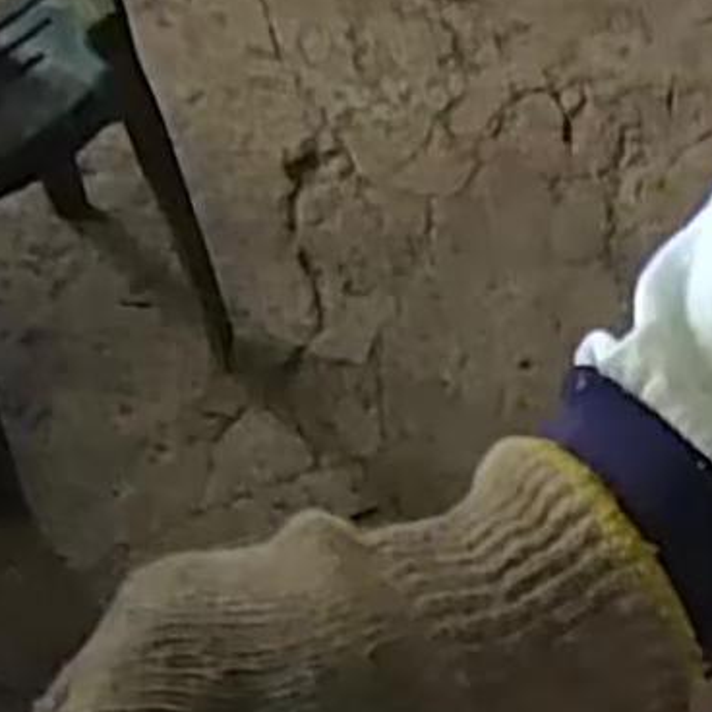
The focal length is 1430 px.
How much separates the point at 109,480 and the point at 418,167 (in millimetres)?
517

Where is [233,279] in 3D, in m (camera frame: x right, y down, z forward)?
(-0.132, -0.081, 1.543)

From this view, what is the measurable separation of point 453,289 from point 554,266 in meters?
0.114

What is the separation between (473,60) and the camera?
1741 millimetres

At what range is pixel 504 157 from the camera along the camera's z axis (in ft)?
5.426

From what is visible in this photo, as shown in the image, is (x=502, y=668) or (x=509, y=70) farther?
(x=509, y=70)

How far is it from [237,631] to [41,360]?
1286 millimetres

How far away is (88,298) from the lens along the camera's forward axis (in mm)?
1573

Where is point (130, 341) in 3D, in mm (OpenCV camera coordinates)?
(-243, -15, 1536)

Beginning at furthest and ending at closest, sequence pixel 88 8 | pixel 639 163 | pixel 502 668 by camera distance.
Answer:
pixel 639 163
pixel 88 8
pixel 502 668

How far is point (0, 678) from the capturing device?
1.316m

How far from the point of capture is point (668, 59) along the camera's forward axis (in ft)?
5.688

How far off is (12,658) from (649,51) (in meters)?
1.021

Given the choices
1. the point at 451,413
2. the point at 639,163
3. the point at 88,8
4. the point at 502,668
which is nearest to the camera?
the point at 502,668

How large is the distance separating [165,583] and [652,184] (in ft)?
4.655

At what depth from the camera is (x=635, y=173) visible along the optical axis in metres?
1.629

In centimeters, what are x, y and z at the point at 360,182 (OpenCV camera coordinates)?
(0.5, -19.4, 164.0)

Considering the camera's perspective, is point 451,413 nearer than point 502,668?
No

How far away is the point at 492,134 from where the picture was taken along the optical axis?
5.486ft

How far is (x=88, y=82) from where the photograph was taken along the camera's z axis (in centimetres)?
113.8

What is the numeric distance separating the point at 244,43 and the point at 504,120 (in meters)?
0.330

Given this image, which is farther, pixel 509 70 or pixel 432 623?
pixel 509 70

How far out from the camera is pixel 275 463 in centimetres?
143.1
